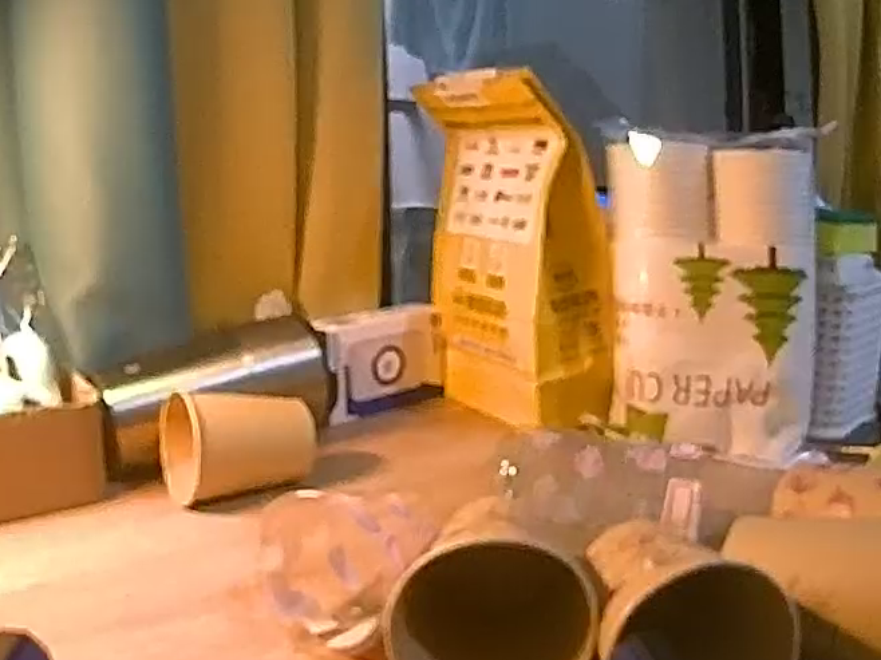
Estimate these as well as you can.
Does the plain brown paper cup at (x=226, y=445) have a width smaller than 4 inches? True or false?
true

what sideways direction should the plain brown paper cup at (x=226, y=445) move in to be centred in the image horizontally?
right

